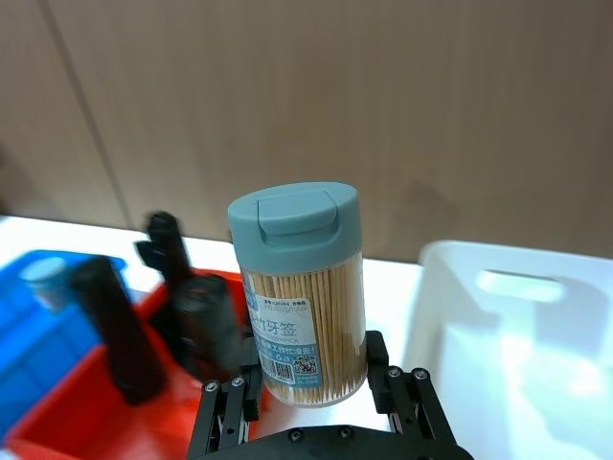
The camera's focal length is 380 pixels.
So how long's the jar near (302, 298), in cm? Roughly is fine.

about 8 cm

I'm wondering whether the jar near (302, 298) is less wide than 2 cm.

no

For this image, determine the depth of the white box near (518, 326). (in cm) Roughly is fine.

about 41 cm

